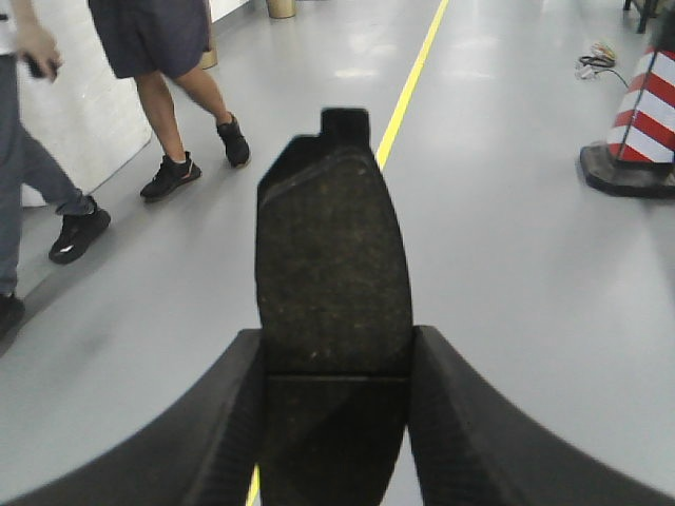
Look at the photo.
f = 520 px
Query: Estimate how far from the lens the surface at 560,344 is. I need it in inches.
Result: About 56.5 inches from the camera.
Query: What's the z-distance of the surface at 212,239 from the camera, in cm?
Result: That's 194.1 centimeters.
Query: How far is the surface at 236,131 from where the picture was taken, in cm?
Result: Roughly 235.7 centimeters from the viewpoint.
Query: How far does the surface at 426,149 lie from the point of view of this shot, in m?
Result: It's roughly 2.428 meters from the lens.
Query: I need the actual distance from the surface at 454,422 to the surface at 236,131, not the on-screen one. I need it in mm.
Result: Best guess: 2378 millimeters.
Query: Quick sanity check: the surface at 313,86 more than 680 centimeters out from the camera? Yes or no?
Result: No.
